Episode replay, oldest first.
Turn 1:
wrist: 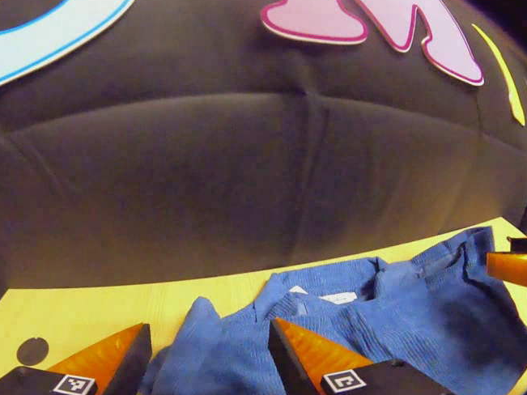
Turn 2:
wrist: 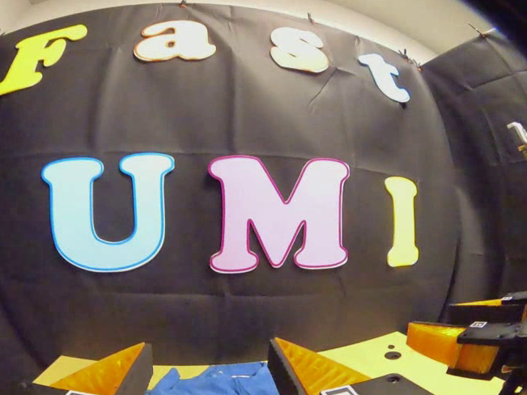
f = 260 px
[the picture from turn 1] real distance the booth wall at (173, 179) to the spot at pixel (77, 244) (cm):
16
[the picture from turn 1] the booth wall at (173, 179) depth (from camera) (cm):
24
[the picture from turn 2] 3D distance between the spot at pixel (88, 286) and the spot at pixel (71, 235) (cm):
15
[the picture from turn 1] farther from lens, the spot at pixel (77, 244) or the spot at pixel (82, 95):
spot at pixel (77, 244)
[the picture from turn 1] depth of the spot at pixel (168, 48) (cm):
17
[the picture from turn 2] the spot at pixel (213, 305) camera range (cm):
56
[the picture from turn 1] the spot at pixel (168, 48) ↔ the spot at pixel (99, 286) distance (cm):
35
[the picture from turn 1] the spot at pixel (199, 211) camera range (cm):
26
